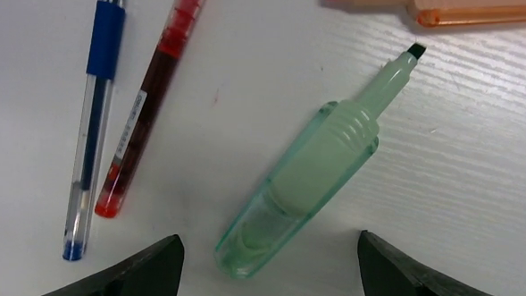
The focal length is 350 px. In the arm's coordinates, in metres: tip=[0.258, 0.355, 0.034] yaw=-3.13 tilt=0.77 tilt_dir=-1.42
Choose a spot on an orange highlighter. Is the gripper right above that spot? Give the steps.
Orange highlighter: at (459, 0)
Spot straight below the gripper: (269, 243)
Offset right in the picture ≈ 0.069 m
Offset up in the picture ≈ 0.088 m
Picture right, in the arm's axes = (cos(yaw), sin(yaw)) = (cos(-3.13), sin(-3.13)) = (-1.000, -0.012)
Picture up, in the arm's axes = (-sin(yaw), cos(yaw)) = (0.012, -1.000)
Move = offset right × picture right + offset up × picture up = 0.069 × (-1.000, -0.012) + 0.088 × (0.012, -1.000) = (-0.068, -0.089) m
Goal = tip + move = (0.258, 0.355) + (-0.068, -0.089) = (0.190, 0.266) m
Length of the move = √((-0.068)² + (-0.089)²) = 0.112 m
Lined up (within 0.02 m)? 0.112 ≥ 0.02, so no
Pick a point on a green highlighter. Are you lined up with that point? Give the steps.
Green highlighter: at (297, 190)
Spot straight below the gripper: (269, 243)
Offset right in the picture ≈ 0.013 m
Offset up in the picture ≈ 0.023 m
Picture right, in the arm's axes = (cos(yaw), sin(yaw)) = (cos(-3.13), sin(-3.13)) = (-1.000, -0.012)
Picture up, in the arm's axes = (-sin(yaw), cos(yaw)) = (0.012, -1.000)
Move = offset right × picture right + offset up × picture up = 0.013 × (-1.000, -0.012) + 0.023 × (0.012, -1.000) = (-0.013, -0.023) m
Goal = tip + move = (0.258, 0.355) + (-0.013, -0.023) = (0.245, 0.332) m
Length of the move = √((-0.013)² + (-0.023)²) = 0.026 m
Lined up (within 0.02 m)? 0.026 ≥ 0.02, so no
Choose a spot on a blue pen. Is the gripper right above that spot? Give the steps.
Blue pen: at (92, 114)
Spot straight below the gripper: (269, 243)
Offset right in the picture ≈ -0.076 m
Offset up in the picture ≈ 0.055 m
Picture right, in the arm's axes = (cos(yaw), sin(yaw)) = (cos(-3.13), sin(-3.13)) = (-1.000, -0.012)
Picture up, in the arm's axes = (-sin(yaw), cos(yaw)) = (0.012, -1.000)
Move = offset right × picture right + offset up × picture up = -0.076 × (-1.000, -0.012) + 0.055 × (0.012, -1.000) = (0.077, -0.054) m
Goal = tip + move = (0.258, 0.355) + (0.077, -0.054) = (0.335, 0.301) m
Length of the move = √(0.077² + (-0.054)²) = 0.094 m
Lined up (within 0.02 m)? 0.094 ≥ 0.02, so no
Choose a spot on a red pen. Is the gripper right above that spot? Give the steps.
Red pen: at (147, 105)
Spot straight below the gripper: (269, 243)
Offset right in the picture ≈ -0.048 m
Offset up in the picture ≈ 0.058 m
Picture right, in the arm's axes = (cos(yaw), sin(yaw)) = (cos(-3.13), sin(-3.13)) = (-1.000, -0.012)
Picture up, in the arm's axes = (-sin(yaw), cos(yaw)) = (0.012, -1.000)
Move = offset right × picture right + offset up × picture up = -0.048 × (-1.000, -0.012) + 0.058 × (0.012, -1.000) = (0.049, -0.057) m
Goal = tip + move = (0.258, 0.355) + (0.049, -0.057) = (0.307, 0.298) m
Length of the move = √(0.049² + (-0.057)²) = 0.075 m
Lined up (within 0.02 m)? 0.075 ≥ 0.02, so no
